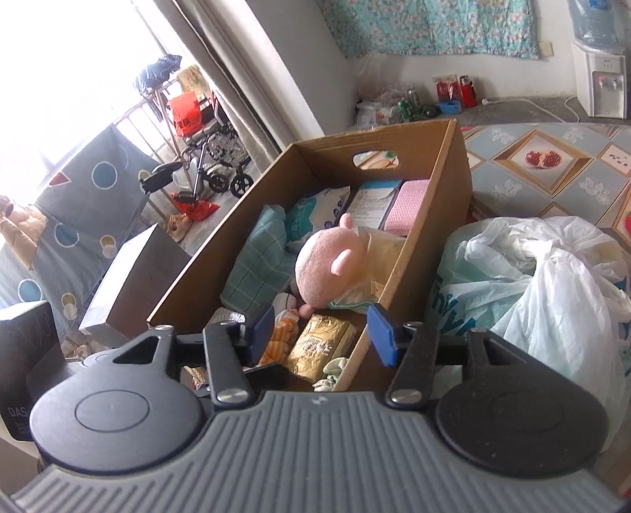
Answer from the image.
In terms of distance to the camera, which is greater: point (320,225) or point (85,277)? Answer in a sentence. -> Point (85,277) lies farther out.
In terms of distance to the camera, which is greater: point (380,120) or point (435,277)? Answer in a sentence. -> Point (380,120) lies farther out.
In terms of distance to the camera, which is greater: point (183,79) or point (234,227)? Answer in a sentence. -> Point (183,79) lies farther out.
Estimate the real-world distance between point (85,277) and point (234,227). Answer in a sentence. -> That's roughly 2166 mm.
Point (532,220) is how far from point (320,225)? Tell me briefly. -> Estimated: 278 mm.
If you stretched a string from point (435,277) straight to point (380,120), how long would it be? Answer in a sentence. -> It comes to 1608 mm.
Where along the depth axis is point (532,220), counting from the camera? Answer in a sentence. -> That's 206 mm.
